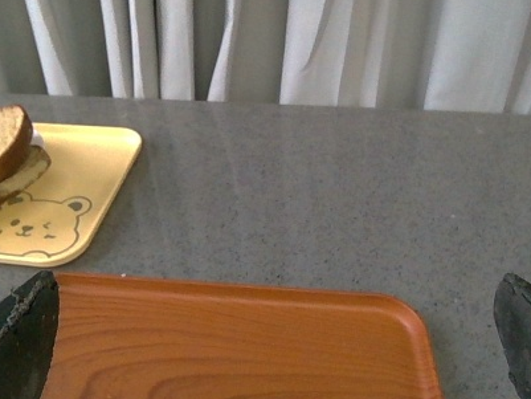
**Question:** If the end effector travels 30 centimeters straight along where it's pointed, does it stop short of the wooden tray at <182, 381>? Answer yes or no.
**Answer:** no

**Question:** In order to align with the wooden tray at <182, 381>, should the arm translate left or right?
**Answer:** Confirmed: left.

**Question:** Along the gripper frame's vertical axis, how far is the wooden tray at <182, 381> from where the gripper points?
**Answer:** Move the gripper 22.7 centimeters down.

